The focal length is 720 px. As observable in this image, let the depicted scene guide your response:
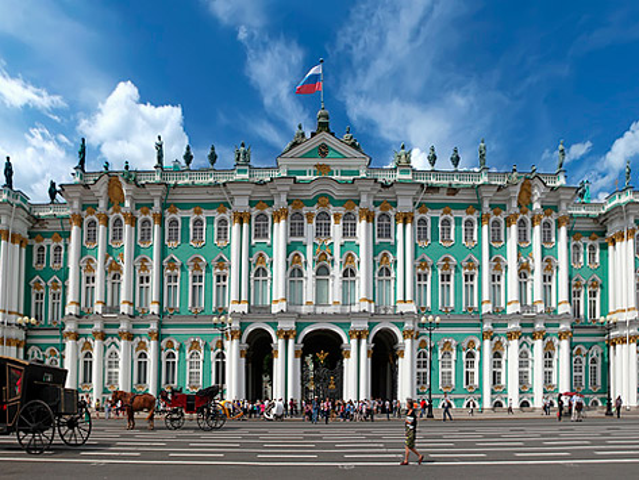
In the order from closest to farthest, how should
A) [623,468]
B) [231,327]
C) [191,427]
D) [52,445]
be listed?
1. [623,468]
2. [52,445]
3. [191,427]
4. [231,327]

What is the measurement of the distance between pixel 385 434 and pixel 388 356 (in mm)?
20985

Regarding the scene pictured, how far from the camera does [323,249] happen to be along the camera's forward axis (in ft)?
158

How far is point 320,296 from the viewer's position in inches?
1891

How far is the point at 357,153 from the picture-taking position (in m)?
48.8

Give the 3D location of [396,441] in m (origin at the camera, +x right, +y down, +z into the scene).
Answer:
(2.78, 7.27, 26.02)

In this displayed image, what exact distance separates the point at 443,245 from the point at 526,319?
24.1 ft

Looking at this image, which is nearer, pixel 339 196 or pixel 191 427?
pixel 191 427

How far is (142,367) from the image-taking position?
48.1 meters

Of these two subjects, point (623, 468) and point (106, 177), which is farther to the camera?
point (106, 177)

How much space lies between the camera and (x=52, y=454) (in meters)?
20.1

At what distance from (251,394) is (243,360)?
5.36 m

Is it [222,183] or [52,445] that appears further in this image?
[222,183]

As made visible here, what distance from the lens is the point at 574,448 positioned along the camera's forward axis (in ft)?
75.6

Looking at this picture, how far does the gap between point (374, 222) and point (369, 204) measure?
1384mm

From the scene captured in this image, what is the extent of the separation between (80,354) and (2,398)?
28649mm

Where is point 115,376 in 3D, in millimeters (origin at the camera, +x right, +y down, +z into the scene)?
(-13691, 9155, 47798)

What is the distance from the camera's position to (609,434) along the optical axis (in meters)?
28.7

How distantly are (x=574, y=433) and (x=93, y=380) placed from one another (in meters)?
30.7

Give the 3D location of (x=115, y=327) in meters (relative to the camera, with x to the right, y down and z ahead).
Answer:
(-13.71, 5.90, 47.86)

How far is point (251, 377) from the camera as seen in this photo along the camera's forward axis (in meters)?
51.1

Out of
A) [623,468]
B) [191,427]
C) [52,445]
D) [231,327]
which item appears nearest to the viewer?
[623,468]

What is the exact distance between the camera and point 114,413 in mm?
42492
